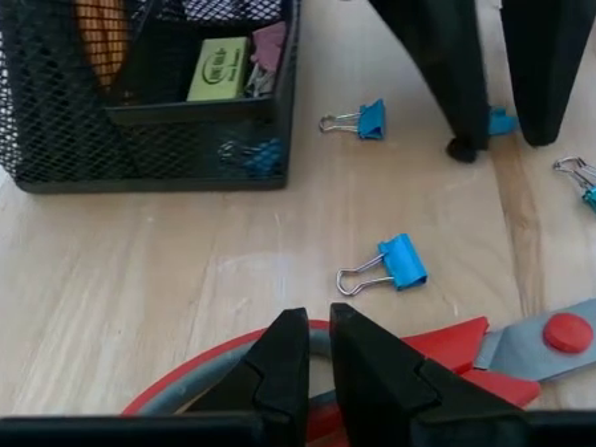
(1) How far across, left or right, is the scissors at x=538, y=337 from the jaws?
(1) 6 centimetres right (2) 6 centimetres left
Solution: 1
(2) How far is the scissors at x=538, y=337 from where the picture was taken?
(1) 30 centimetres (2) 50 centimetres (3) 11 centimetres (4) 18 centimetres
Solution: 3
